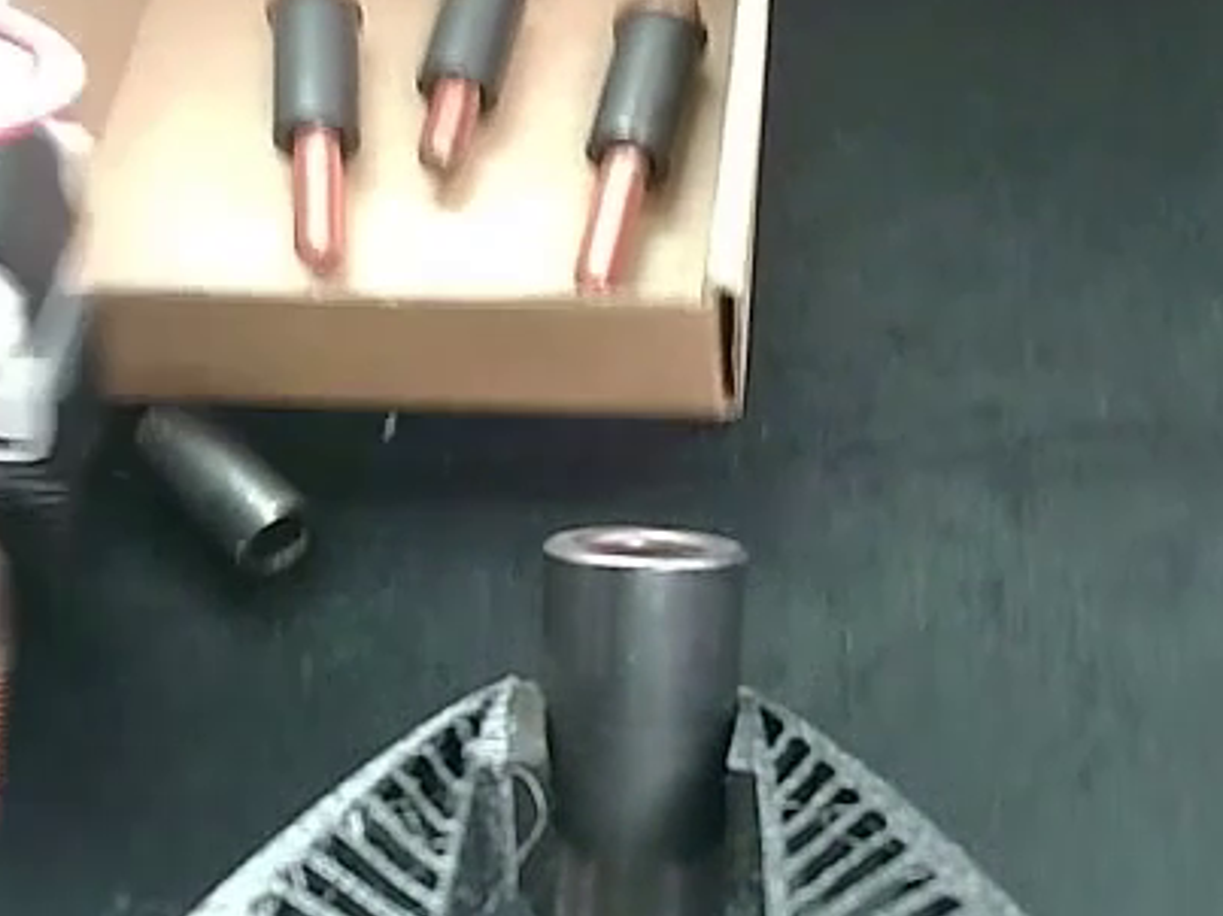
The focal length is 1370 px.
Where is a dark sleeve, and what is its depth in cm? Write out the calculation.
Position in the image: (641, 635)
Edges: (548, 729), (730, 740)
Size in the image = sqrt((730 - 548)^2 + (740 - 729)^2) = 182 px
Real size ≈ 1.7 cm
Depth = focal length * real size / size in the image = 1370 * 1.7 / 182 = 12.8 cm
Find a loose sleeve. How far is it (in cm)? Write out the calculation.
Position in the image: (244, 505)
Edges: (144, 410), (297, 562)
Size in the image = sqrt((297 - 144)^2 + (562 - 410)^2) = 216 px
Real size ≈ 4.0 cm
Depth = focal length * real size / size in the image = 1370 * 4.0 / 216 = 25.4 cm
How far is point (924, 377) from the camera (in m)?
0.270
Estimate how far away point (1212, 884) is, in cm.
21.9
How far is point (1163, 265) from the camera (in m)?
0.277
